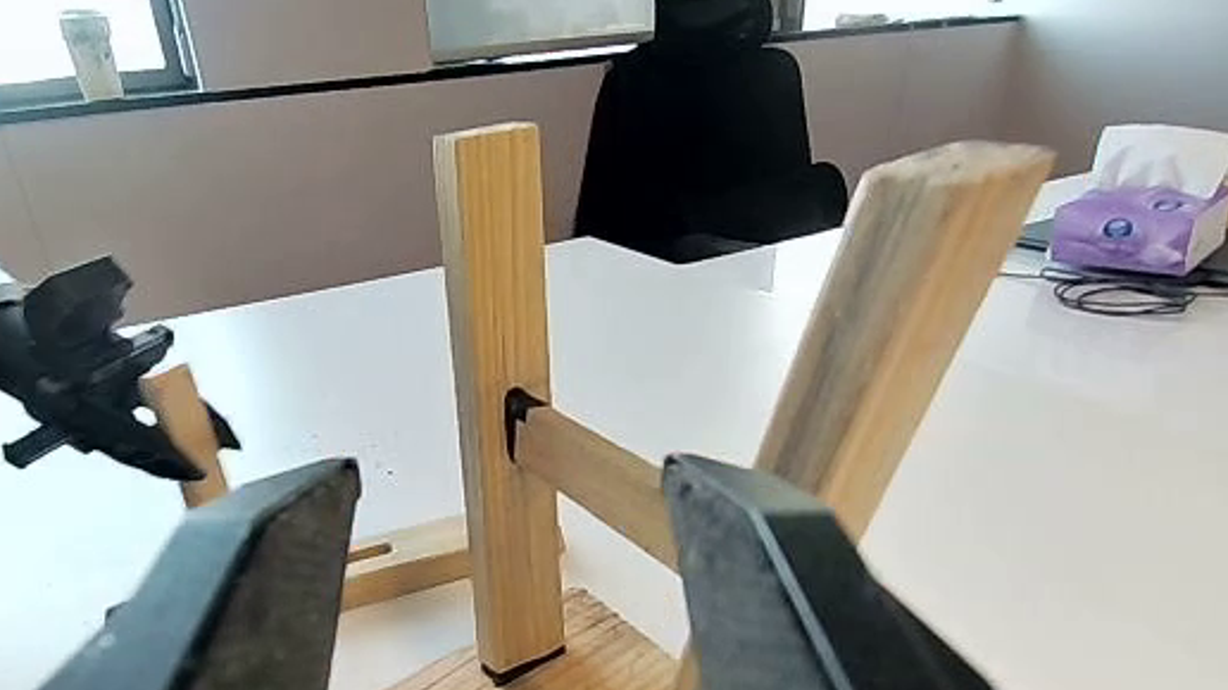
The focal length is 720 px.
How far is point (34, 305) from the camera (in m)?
0.334
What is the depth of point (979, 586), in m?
0.356
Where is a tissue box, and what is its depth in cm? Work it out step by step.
Location: (1112, 227)
Edges: (1142, 186), (1142, 272)
Apparent size = 272 − 186 = 86 px
Physical size ≈ 8.0 cm
Depth = focal length × physical size ÷ apparent size = 720 × 8.0 ÷ 86 = 67.0 cm
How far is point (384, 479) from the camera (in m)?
0.491
